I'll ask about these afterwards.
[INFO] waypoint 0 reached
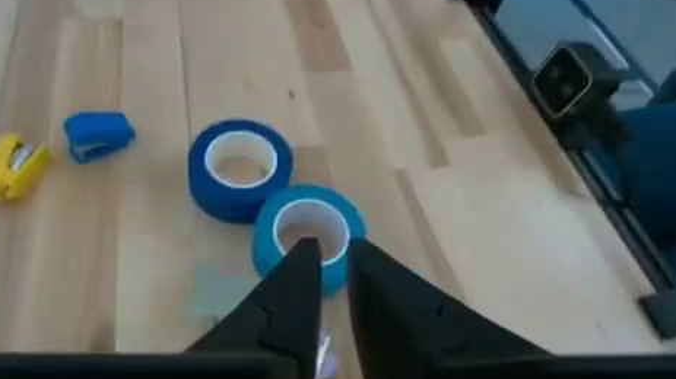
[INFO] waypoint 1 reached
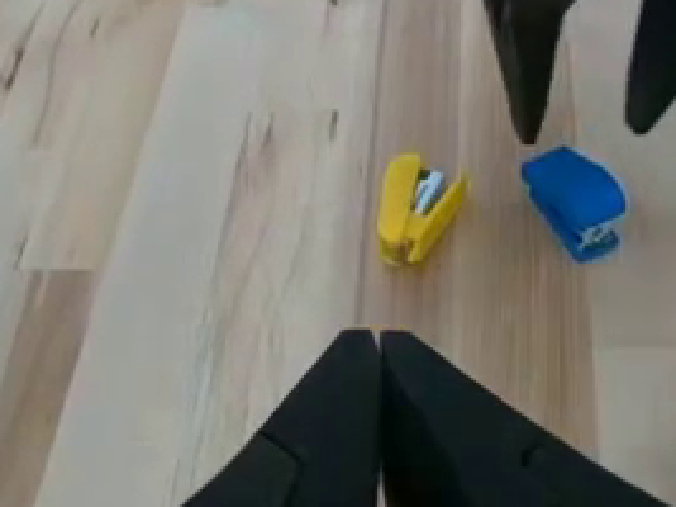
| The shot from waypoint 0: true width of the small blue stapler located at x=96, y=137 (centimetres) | 3.8 |
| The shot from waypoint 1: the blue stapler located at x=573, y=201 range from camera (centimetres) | 27.3 |
